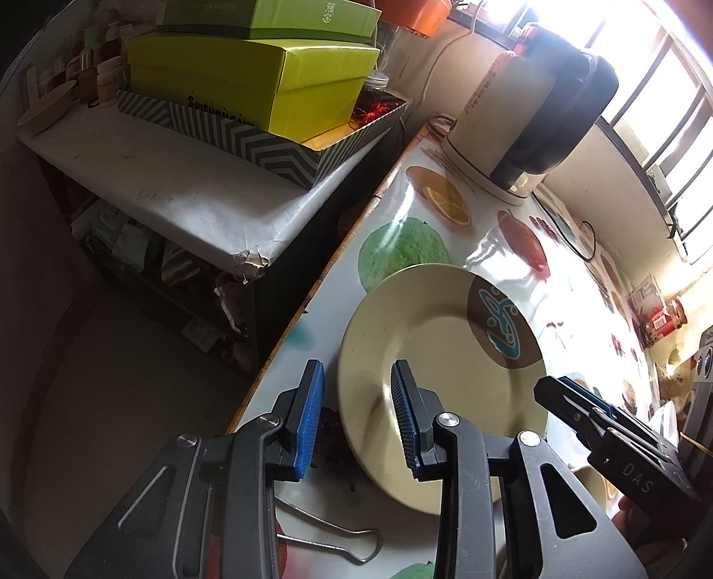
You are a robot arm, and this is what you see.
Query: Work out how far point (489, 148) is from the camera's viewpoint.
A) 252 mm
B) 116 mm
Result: A
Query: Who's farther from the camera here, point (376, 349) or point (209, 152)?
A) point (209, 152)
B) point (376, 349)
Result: A
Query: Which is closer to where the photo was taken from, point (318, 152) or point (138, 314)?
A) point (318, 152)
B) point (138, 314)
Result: A
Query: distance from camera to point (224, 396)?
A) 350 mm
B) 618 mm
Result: B
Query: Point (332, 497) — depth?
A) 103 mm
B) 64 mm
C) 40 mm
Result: A
